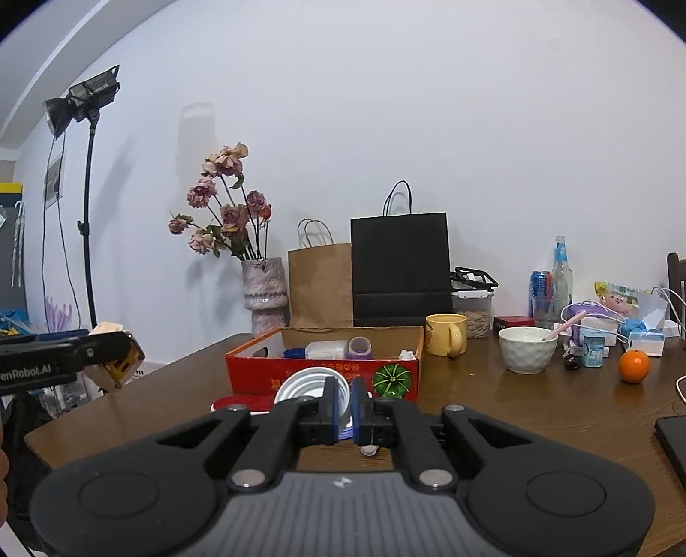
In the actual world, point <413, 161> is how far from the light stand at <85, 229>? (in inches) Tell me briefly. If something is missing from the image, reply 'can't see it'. Going straight from point <413, 161> to the light stand at <85, 229> covers 42.9 inches.
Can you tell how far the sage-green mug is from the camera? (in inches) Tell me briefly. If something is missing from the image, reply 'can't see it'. can't see it
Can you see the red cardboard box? yes
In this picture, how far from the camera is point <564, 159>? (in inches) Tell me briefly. Point <564, 159> is at a depth of 27.6 inches.
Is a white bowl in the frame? yes
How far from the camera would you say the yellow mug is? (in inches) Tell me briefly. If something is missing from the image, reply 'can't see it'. From where the picture was taken, the yellow mug is about 25.7 inches away.
